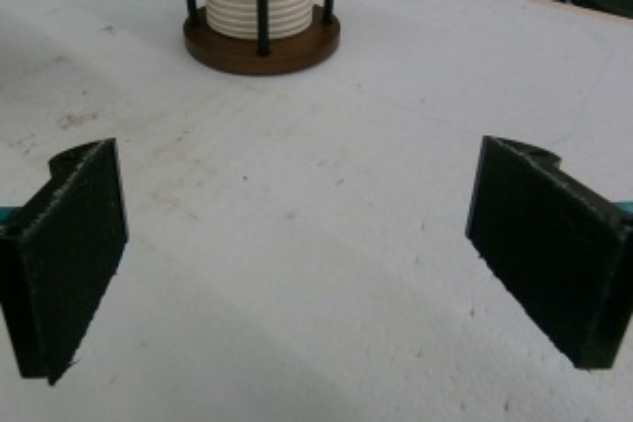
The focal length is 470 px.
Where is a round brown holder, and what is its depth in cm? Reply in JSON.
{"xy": [224, 52], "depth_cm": 28.7}
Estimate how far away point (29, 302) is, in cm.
7.0
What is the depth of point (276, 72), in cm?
28.4
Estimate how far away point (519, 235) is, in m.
0.093
